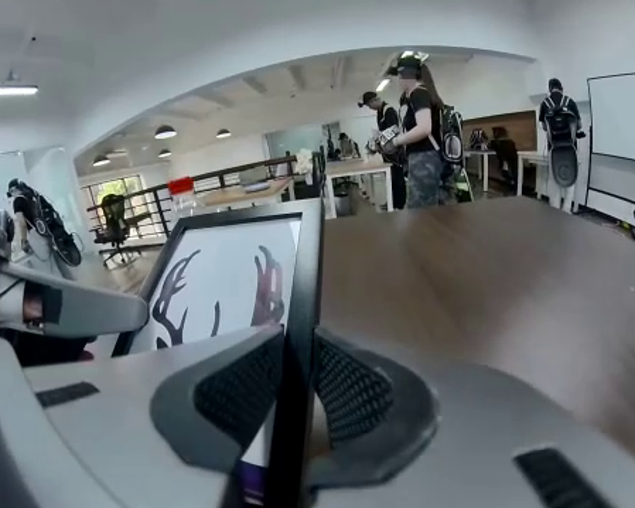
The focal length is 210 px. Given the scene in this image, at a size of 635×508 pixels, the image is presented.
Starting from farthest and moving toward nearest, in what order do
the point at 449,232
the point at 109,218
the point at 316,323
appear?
the point at 109,218 → the point at 449,232 → the point at 316,323

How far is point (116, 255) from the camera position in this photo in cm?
297.0

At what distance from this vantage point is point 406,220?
58.3 centimetres

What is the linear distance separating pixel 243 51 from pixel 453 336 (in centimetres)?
303.6

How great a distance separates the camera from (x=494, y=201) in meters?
0.60

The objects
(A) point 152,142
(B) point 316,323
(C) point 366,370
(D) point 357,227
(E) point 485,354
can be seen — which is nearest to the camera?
(C) point 366,370

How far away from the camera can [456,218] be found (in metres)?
0.53

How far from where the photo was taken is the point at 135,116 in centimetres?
208.4

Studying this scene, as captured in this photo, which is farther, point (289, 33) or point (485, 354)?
point (289, 33)

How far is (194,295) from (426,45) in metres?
3.19

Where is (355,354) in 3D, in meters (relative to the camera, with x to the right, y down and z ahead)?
(0.015, 0.040, 0.083)

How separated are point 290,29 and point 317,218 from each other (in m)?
2.91

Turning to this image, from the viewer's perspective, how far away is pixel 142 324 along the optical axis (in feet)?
0.45

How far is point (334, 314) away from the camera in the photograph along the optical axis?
0.31 meters

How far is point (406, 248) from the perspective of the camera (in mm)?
443

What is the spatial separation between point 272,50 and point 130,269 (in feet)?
11.48

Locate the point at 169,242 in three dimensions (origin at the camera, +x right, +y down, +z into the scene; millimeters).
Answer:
(-132, -7, 166)

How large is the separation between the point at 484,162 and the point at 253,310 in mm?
4461

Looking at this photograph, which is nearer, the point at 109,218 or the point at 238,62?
the point at 238,62

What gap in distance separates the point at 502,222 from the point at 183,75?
11.027 ft

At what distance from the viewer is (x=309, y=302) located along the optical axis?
12.4 cm

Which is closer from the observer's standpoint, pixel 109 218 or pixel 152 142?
pixel 109 218

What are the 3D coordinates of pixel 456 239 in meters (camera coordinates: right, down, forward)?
(0.307, -0.025, 0.433)
